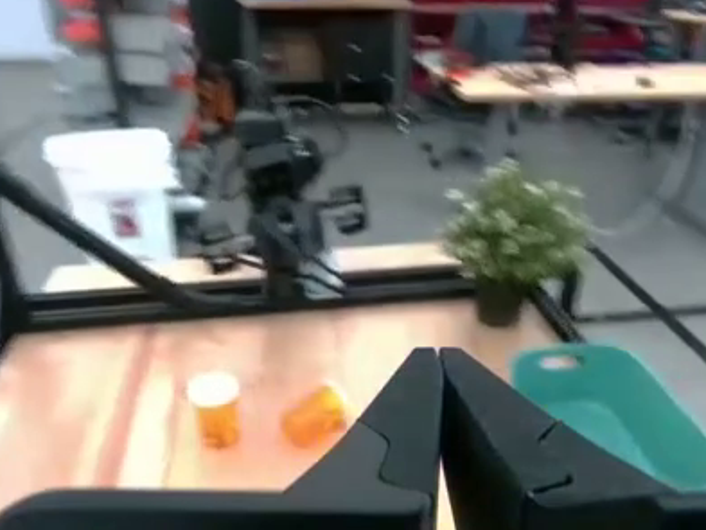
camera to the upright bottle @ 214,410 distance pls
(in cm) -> 58.2
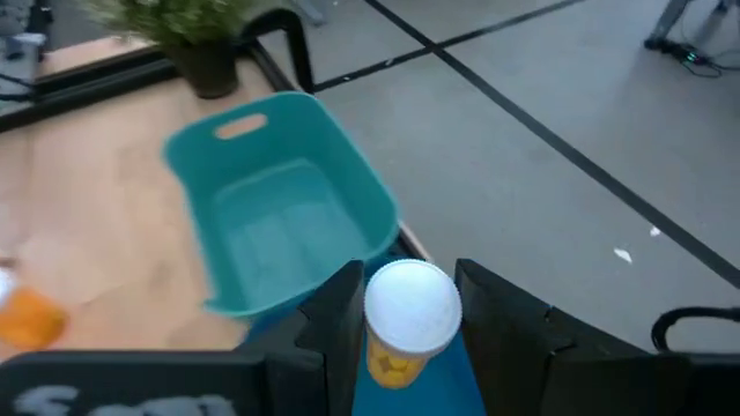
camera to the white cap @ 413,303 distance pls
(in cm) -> 9.5
